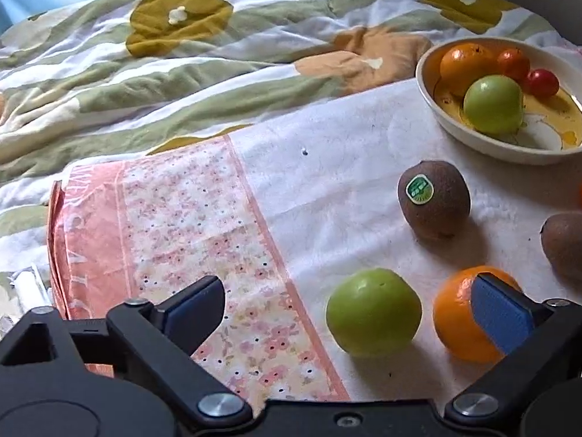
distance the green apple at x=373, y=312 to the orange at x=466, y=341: 5.6 cm.
